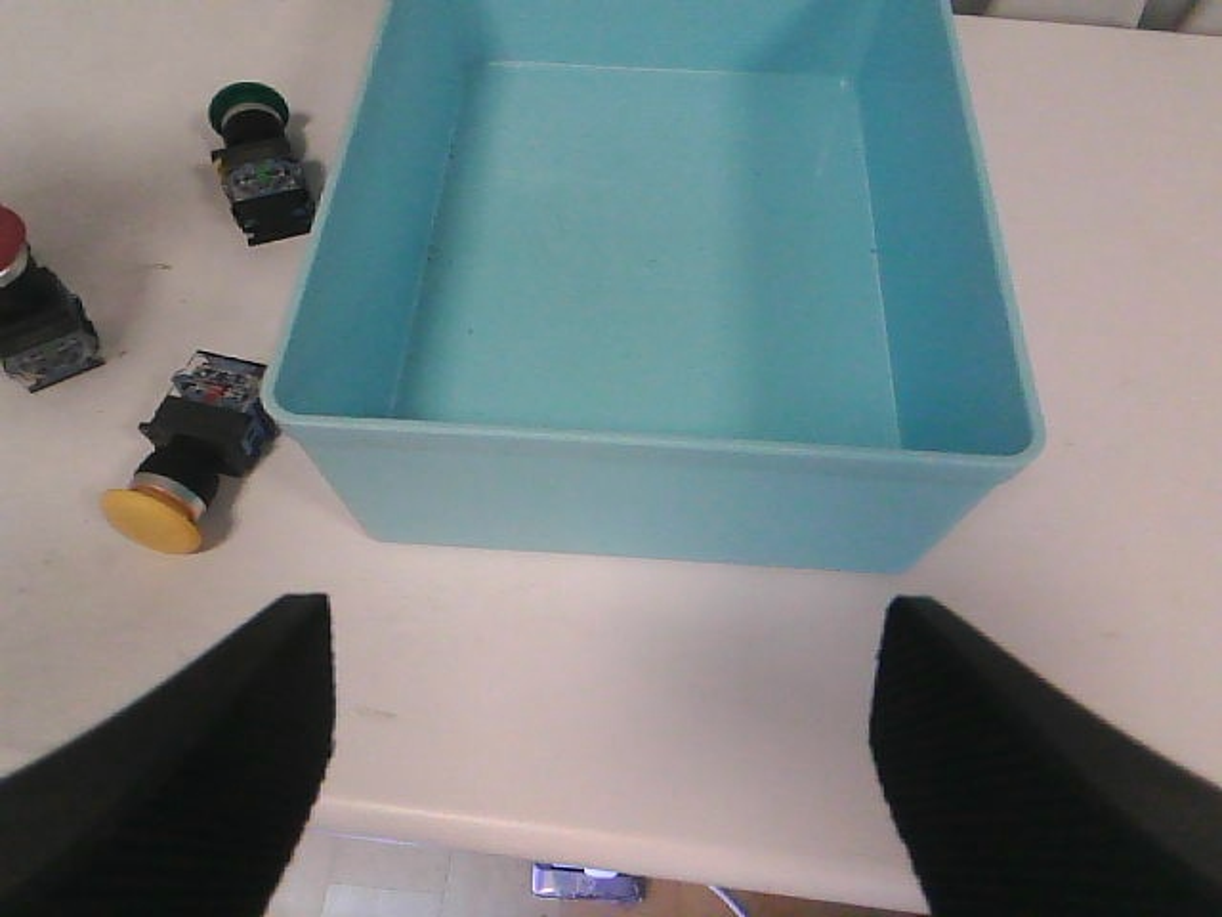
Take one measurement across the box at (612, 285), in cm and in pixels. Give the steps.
Real size ≈ 23.4 cm
Opposite edges: (302, 285), (1009, 285)
Size in pixels = 1009 - 302 = 707 px
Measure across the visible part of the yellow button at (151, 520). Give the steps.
Real size ≈ 3.6 cm
Opposite edges: (101, 507), (199, 533)
Size in pixels = √((199 - 101)² + (533 - 507)²) = 101 px
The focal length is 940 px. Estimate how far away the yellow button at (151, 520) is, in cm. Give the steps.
Depth = focal length · real size / size in pixels = 940 · 3.6 / 101 = 33.5 cm
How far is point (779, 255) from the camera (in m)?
0.452
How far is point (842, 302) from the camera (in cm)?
43.6
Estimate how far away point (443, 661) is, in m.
0.352
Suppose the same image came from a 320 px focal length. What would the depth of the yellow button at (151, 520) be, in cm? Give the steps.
Depth = focal length · real size / size in pixels = 320 · 3.6 / 101 = 11.4 cm
